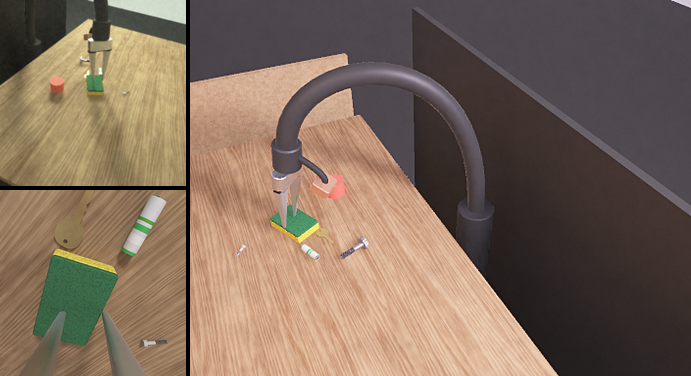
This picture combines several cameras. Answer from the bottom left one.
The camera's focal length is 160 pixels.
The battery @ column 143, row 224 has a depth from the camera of 13.4cm.
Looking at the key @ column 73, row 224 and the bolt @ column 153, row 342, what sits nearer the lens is the key.
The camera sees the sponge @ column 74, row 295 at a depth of 15.0cm.
